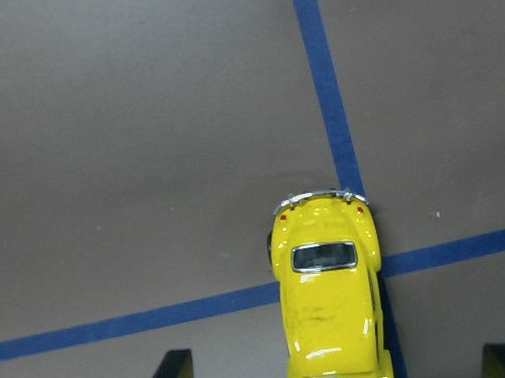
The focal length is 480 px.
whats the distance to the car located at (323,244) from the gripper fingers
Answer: About 4.9 centimeters straight-line.
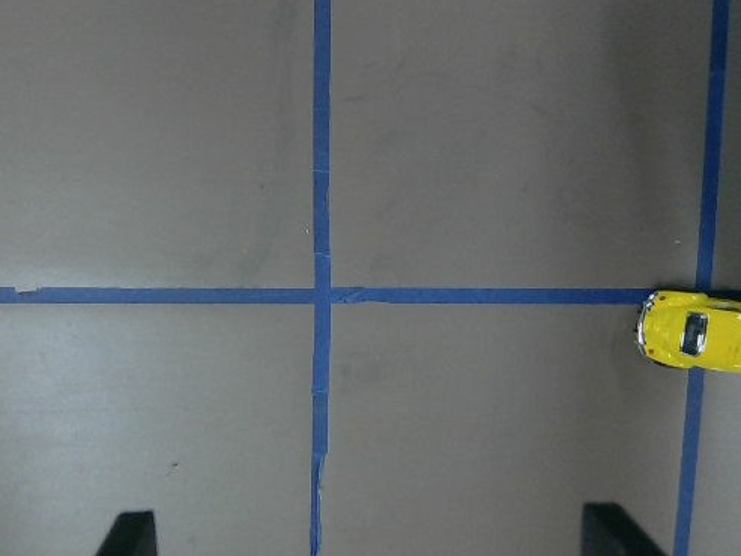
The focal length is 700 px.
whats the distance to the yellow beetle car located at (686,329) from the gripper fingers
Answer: About 33.7 centimeters straight-line.
